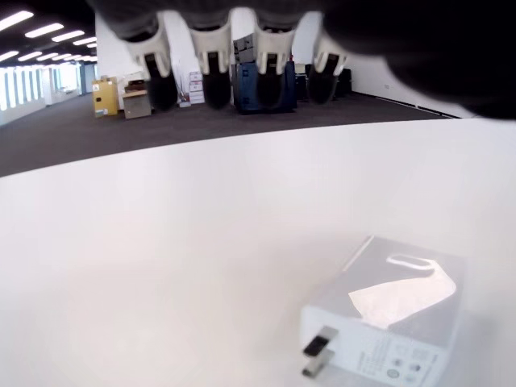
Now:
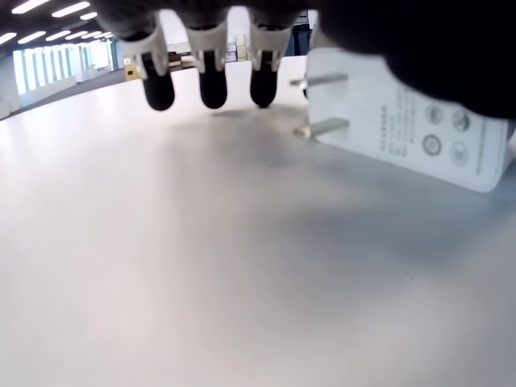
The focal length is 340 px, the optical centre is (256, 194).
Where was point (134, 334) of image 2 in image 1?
out of view
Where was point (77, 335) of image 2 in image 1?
out of view
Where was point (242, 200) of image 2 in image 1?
out of view
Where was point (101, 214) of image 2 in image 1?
out of view
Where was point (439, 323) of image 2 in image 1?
out of view
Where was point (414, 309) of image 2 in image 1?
out of view
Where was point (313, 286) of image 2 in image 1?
out of view
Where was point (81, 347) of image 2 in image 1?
out of view
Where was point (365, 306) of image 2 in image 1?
out of view
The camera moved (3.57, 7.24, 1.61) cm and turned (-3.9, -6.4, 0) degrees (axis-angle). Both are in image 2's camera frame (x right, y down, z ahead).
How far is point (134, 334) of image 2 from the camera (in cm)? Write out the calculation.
Match in image 1: out of view, so can't triangulate
Depth by eye ≈ 4.1 cm
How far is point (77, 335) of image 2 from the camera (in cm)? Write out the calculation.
Match in image 1: out of view, so can't triangulate
Depth by eye ≈ 4.0 cm
